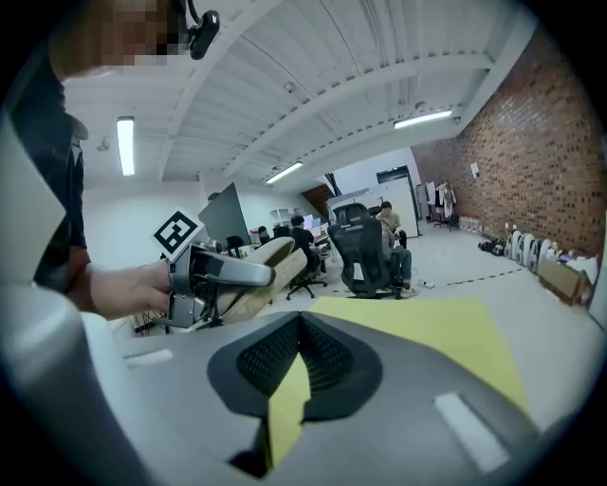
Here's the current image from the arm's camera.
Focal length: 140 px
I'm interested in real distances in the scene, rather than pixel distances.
distance the spot at pixel column 324, row 279 and the spot at pixel column 290, row 197
Answer:
About 351 centimetres
The spot at pixel column 324, row 279 is how far from the camera?
Answer:
About 259 centimetres
Of the spot at pixel column 277, row 134 and the spot at pixel column 407, row 210, which is a longer way from the camera?
Answer:
The spot at pixel column 407, row 210
From the camera's point of view, is the spot at pixel column 237, row 147 or the spot at pixel column 290, row 197 farther away?
Answer:
The spot at pixel column 290, row 197
Compared with the spot at pixel column 352, row 130, is the spot at pixel column 379, row 287 closer to the camera?
Answer:
Yes
